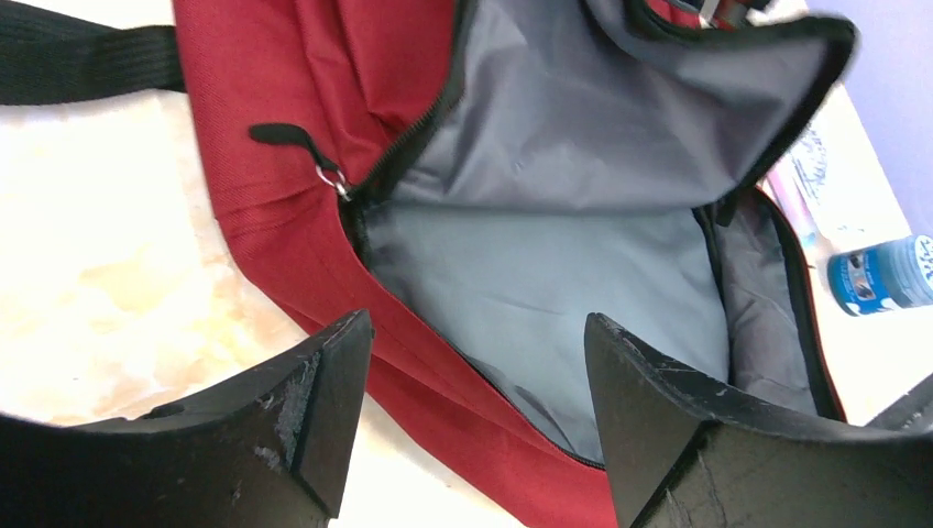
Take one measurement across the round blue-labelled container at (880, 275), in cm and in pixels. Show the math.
Real size ≈ 6.2 cm
Opposite edges: (877, 244), (888, 310)
Apparent size = √((888 - 877)² + (310 - 244)²) = 67 px
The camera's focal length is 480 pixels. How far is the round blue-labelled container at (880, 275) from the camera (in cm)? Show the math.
Distance = focal length × real size / apparent size = 480 × 6.2 / 67 = 44.4 cm
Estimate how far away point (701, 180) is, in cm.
26.7
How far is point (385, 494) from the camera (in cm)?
23.1
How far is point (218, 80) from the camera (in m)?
0.221
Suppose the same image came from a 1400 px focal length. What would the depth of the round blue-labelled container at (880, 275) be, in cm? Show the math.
Distance = focal length × real size / apparent size = 1400 × 6.2 / 67 = 129.6 cm
